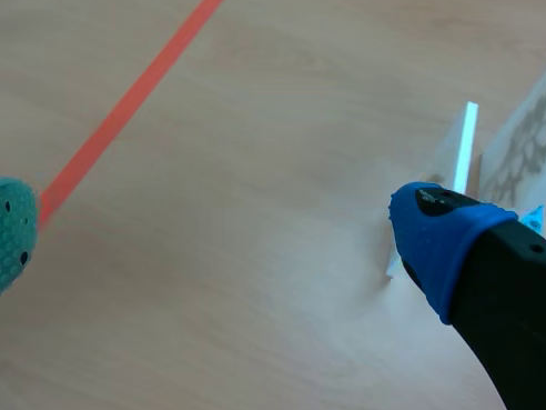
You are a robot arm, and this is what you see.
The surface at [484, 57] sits 417 mm from the camera.
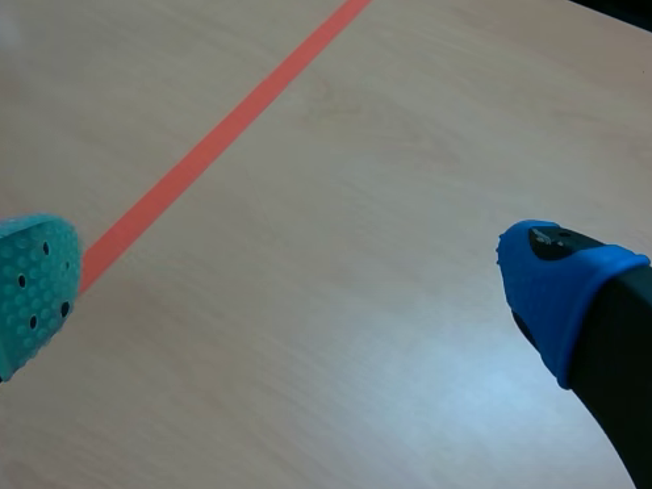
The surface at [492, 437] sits 304 mm from the camera.
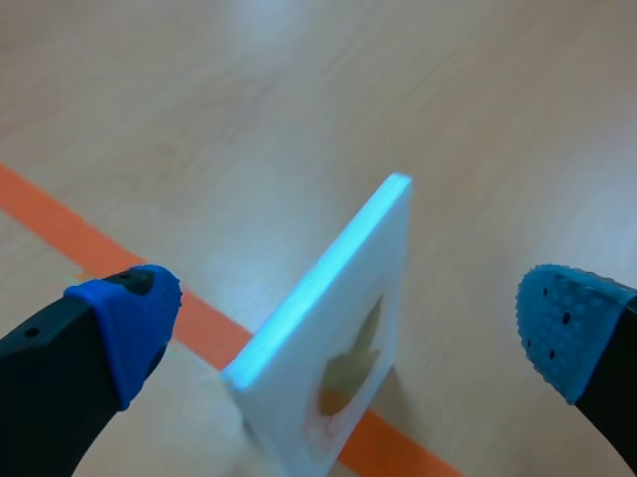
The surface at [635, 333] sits 77 mm from the camera.
